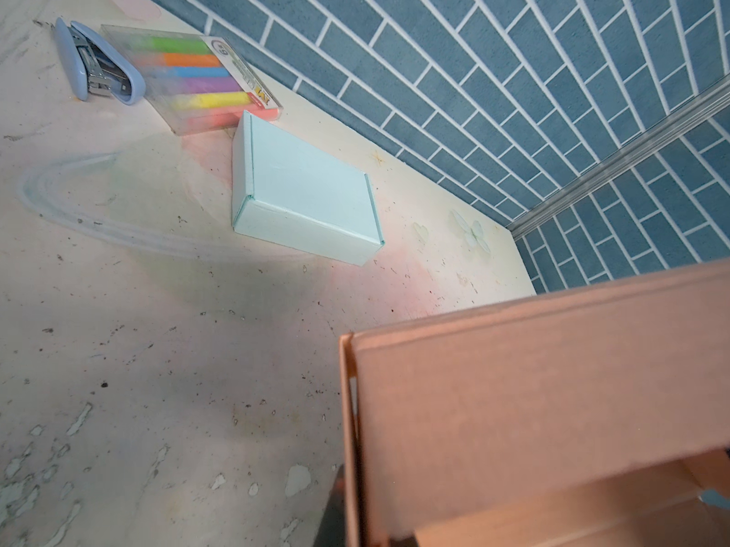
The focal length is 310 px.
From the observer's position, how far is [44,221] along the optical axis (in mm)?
198

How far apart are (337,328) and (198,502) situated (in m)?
0.166

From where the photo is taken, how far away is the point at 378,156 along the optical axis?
53.5 cm

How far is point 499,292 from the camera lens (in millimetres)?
596

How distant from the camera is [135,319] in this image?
0.201 meters

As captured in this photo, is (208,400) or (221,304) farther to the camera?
(221,304)

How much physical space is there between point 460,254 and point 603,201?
0.430m

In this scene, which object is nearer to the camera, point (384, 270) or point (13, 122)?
point (13, 122)

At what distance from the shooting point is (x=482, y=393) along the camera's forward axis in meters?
0.072

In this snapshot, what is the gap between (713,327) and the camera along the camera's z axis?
0.084m

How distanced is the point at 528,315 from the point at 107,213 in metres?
0.274

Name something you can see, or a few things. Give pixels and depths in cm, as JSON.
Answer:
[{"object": "stapler", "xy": [96, 66], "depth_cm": 25.3}, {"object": "blue box", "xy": [309, 198], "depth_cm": 30.4}, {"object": "counter", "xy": [124, 354], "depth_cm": 18.8}, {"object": "post", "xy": [646, 147], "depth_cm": 67.3}, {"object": "orange box", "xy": [551, 402], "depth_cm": 7.1}, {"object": "marker case", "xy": [200, 80], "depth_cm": 32.6}]

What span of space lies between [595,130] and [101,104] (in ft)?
2.626

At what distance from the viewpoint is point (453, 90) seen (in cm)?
53.8

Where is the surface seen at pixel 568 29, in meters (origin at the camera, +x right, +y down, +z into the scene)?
(0.303, -0.337, 0.492)

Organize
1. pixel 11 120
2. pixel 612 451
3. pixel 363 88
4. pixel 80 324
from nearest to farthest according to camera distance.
pixel 612 451
pixel 80 324
pixel 11 120
pixel 363 88

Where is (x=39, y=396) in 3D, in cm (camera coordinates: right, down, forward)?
(-17.3, 6.1, 15.7)

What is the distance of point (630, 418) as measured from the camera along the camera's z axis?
6.9cm
